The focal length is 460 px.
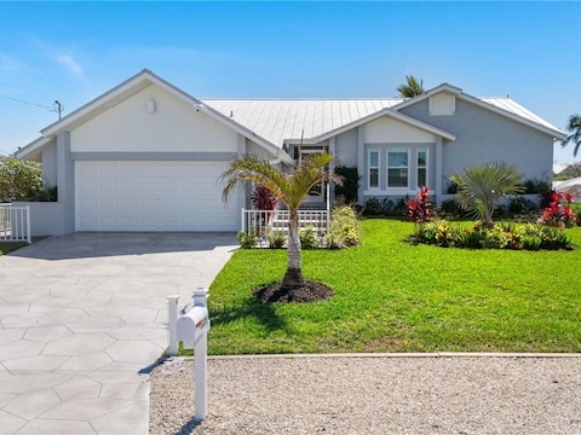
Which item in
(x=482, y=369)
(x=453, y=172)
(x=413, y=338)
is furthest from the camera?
(x=453, y=172)

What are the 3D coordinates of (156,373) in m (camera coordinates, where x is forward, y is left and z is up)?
(4.86, 1.38, -1.62)

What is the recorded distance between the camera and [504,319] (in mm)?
6262

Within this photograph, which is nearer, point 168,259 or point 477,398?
point 477,398

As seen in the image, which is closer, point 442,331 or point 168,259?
point 442,331

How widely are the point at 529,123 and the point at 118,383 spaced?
20.8 m

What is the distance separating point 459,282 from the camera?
8.45 m

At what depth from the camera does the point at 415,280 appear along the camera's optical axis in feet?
27.9

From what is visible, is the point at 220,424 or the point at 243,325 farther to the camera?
the point at 243,325

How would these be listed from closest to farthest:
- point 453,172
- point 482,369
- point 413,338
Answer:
point 482,369 < point 413,338 < point 453,172

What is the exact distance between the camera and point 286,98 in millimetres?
28126

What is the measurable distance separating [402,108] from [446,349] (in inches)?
679

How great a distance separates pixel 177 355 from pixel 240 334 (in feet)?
2.81

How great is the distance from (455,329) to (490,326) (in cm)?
49

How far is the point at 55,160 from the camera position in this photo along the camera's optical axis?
53.0 feet

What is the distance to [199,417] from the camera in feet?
12.8

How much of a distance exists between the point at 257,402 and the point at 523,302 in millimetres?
4928

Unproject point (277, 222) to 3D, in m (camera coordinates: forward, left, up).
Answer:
(14.73, 0.39, -0.17)

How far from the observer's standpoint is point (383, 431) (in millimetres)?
3622

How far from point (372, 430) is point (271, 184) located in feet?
15.1

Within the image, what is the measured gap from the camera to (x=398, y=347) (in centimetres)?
542

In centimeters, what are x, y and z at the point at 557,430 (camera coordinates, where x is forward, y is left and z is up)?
(356, -211, -169)

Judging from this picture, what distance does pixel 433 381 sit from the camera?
4524 millimetres
